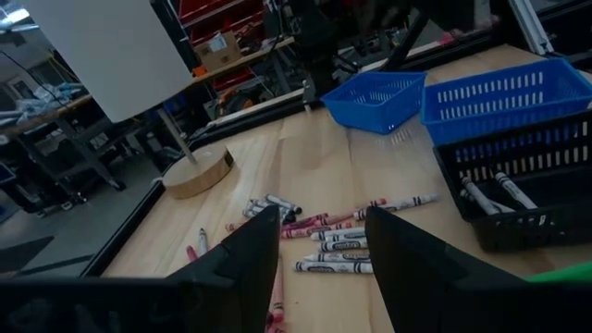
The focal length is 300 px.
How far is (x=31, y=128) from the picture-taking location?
276.5cm

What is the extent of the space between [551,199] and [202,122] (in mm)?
2943

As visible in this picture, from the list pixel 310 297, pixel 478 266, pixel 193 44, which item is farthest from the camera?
pixel 193 44

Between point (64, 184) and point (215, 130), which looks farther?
point (64, 184)

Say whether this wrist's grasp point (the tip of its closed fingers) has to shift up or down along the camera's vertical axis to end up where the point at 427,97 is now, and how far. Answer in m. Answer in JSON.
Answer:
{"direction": "up", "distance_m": 0.117}

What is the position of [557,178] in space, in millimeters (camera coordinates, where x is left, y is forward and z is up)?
(-244, 279, -8)

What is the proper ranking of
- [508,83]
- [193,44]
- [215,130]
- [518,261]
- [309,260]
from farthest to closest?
1. [193,44]
2. [215,130]
3. [508,83]
4. [309,260]
5. [518,261]

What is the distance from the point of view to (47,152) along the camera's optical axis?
3.198 metres

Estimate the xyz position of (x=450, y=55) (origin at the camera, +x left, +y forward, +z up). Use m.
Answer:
(-0.309, 0.601, 0.229)

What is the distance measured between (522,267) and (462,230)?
0.055m

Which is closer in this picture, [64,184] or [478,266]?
[478,266]

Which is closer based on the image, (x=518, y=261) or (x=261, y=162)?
(x=518, y=261)

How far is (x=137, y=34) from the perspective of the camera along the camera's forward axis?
45.2cm

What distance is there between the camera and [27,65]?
345.9 cm

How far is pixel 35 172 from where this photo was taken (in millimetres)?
3056

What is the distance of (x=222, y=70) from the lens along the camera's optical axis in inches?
106.99

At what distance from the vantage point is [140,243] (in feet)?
1.556

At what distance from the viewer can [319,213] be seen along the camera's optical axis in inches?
14.61

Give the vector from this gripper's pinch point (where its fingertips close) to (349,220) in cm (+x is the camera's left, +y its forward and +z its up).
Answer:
(-4.8, 22.9, -3.9)

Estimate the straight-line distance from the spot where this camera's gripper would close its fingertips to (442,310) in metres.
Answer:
0.053

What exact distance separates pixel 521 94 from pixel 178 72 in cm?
50.1

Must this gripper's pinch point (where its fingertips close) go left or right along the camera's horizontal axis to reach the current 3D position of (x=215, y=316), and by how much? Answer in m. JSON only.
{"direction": "left", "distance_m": 0.022}

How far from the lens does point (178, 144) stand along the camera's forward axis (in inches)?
22.31

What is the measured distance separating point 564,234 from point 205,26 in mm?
3397

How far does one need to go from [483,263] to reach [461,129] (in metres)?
0.302

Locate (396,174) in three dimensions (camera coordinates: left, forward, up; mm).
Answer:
(-124, 377, -7)

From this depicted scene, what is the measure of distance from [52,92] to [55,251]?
1.496m
